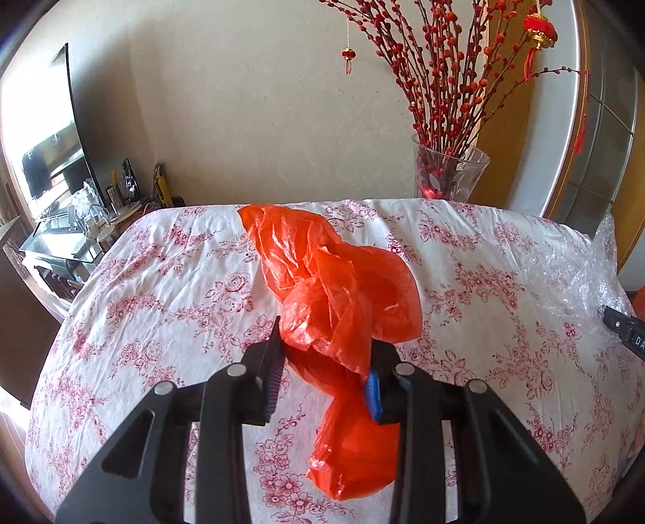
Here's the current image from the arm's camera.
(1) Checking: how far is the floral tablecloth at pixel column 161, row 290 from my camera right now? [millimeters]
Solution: Close to 177 mm.
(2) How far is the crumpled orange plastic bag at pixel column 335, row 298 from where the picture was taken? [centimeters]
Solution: Roughly 9.2 cm from the viewpoint.
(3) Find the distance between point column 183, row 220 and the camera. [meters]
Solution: It's about 0.244 m away.
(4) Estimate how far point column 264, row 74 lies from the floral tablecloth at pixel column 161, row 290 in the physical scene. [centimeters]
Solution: Estimated: 58.7 cm.
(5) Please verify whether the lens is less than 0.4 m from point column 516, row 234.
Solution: Yes
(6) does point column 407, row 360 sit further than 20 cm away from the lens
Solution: No
